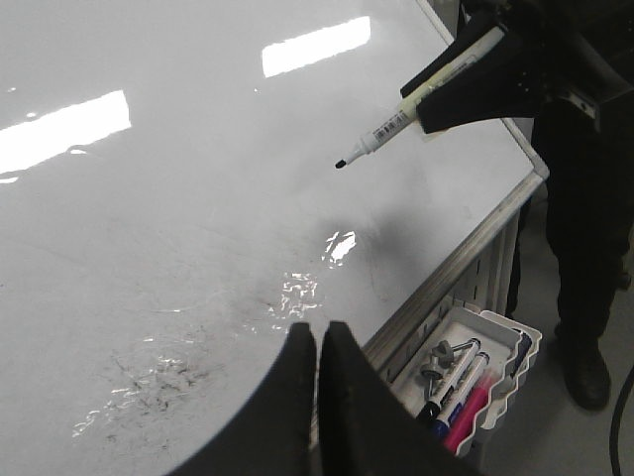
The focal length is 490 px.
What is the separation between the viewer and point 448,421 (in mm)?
481

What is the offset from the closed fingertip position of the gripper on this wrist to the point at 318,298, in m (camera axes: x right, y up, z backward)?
(0.001, -0.023, -0.223)

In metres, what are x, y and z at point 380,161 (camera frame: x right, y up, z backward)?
(0.057, 0.051, -0.441)

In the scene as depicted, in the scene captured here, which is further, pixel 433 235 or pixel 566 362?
pixel 566 362

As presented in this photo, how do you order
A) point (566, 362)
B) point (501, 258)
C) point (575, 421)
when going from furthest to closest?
point (566, 362) > point (575, 421) > point (501, 258)

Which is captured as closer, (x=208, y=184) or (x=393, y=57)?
(x=208, y=184)

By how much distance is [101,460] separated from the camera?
0.753 ft

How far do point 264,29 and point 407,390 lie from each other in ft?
1.278

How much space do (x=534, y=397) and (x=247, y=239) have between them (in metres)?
1.298

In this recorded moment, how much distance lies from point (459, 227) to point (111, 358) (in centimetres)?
33.1

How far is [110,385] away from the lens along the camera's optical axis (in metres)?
0.244

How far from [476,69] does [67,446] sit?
0.294 m

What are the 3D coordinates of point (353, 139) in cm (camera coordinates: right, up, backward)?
(3.1, 6.9, -43.0)

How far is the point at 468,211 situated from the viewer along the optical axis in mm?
488

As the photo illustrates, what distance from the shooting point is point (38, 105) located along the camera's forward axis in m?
0.278

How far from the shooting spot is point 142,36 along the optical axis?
1.113 feet

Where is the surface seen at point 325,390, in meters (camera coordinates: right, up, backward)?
(0.001, -0.033, -0.094)

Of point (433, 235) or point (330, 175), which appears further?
point (433, 235)

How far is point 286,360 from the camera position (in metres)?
0.092

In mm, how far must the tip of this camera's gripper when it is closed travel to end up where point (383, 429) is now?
46

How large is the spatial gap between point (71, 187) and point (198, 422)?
145 millimetres

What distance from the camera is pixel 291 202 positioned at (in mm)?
360

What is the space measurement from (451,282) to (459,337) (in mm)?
193

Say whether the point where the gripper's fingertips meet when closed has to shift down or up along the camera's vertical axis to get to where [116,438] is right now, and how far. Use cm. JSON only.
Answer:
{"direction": "down", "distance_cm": 7.3}

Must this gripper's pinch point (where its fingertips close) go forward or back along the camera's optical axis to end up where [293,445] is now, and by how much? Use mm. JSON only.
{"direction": "back", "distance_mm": 50}

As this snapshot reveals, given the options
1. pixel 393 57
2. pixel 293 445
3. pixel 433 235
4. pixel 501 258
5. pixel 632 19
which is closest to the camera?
pixel 293 445

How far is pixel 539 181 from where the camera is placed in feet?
1.882
